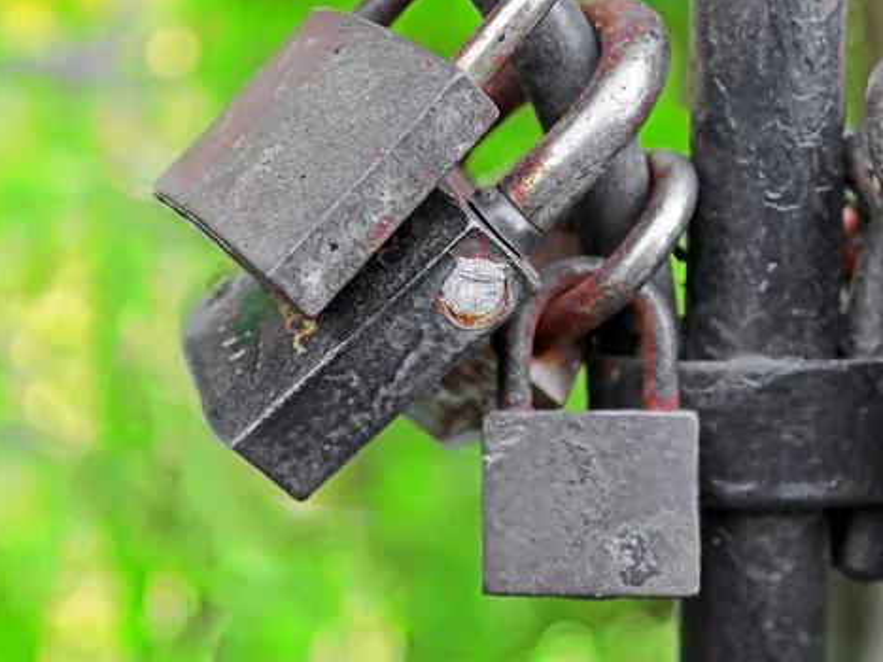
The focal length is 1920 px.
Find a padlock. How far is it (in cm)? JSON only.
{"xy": [407, 288], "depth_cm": 34.2}
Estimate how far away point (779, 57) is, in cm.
36.8
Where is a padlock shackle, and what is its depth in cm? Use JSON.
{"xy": [596, 112], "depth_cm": 34.9}
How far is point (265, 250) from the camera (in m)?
0.34
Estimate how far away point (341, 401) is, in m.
0.35
